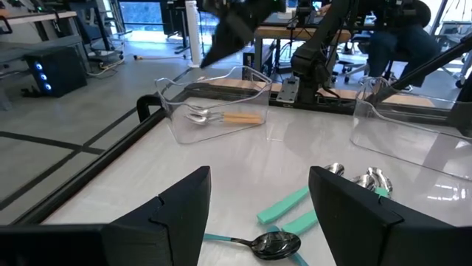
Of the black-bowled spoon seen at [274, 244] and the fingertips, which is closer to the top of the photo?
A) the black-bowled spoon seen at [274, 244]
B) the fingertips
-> B)
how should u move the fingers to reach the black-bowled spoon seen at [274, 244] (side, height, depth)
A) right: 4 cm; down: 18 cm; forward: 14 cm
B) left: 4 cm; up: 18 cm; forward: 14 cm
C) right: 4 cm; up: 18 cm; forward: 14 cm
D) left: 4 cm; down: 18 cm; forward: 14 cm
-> A)
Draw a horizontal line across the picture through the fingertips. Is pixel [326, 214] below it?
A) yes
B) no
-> A)
